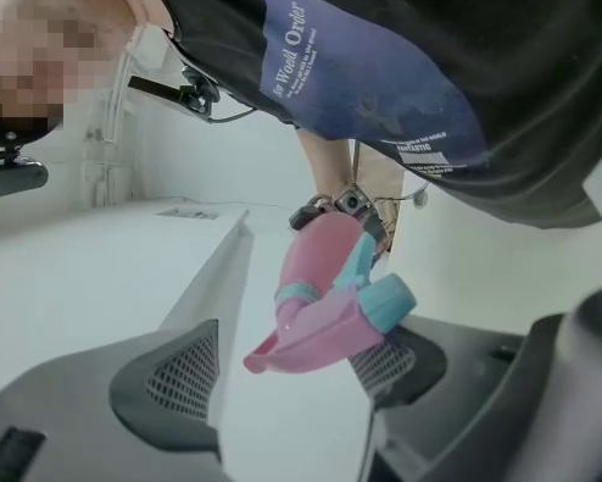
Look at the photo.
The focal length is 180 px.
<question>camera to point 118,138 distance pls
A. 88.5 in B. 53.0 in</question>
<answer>B</answer>
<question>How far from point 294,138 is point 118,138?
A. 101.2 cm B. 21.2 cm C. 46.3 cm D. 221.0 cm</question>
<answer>D</answer>
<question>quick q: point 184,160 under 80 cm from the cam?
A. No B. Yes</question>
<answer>A</answer>
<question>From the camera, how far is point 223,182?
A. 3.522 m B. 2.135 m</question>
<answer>B</answer>
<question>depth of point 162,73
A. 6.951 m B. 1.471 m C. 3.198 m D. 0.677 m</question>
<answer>B</answer>
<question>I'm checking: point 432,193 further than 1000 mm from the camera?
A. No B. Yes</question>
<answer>A</answer>
